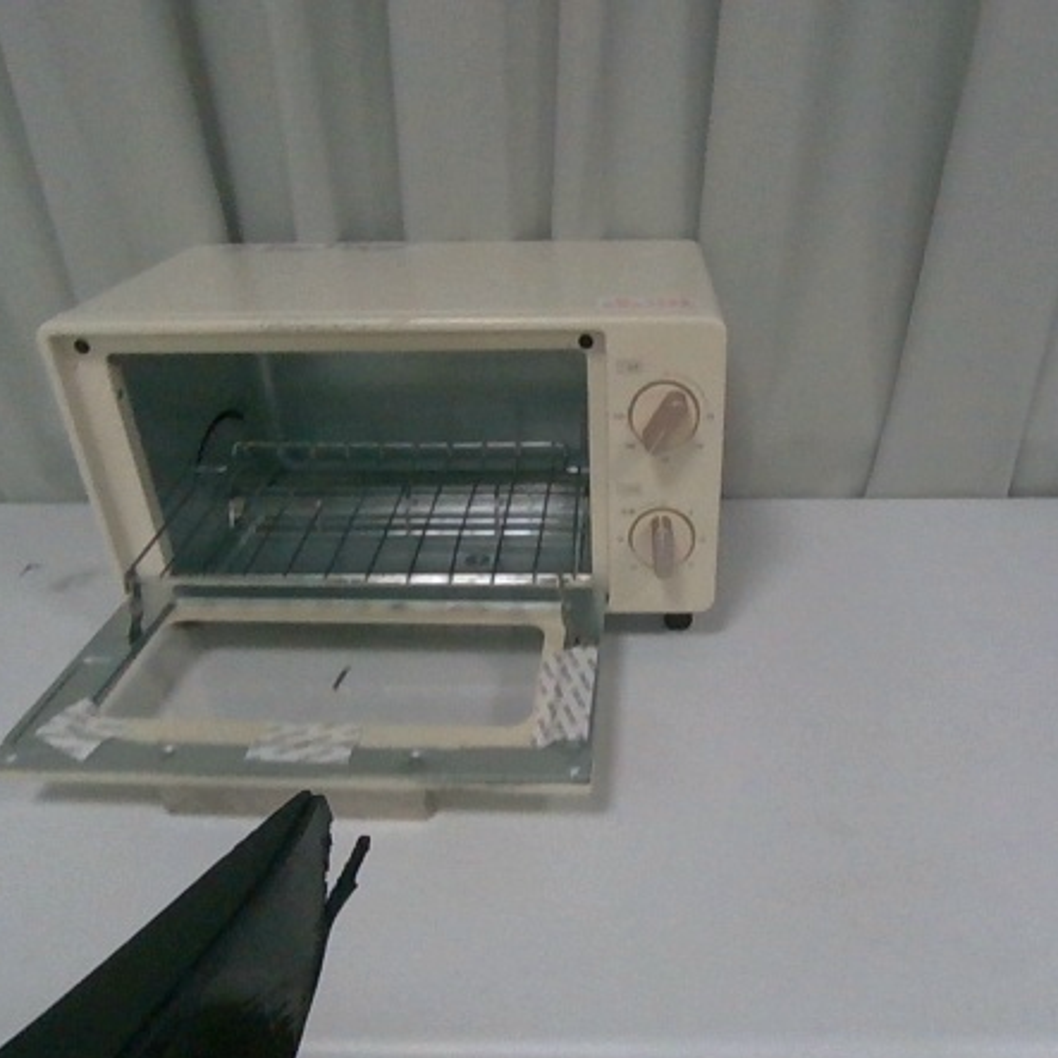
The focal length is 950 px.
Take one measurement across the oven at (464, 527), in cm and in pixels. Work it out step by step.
True size ≈ 34.4 cm
Endpoints: (101, 527), (717, 527)
Apparent size = 717 − 101 = 616 px
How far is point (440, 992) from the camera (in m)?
0.376
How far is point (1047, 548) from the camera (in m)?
0.721
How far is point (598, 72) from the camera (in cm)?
57.9
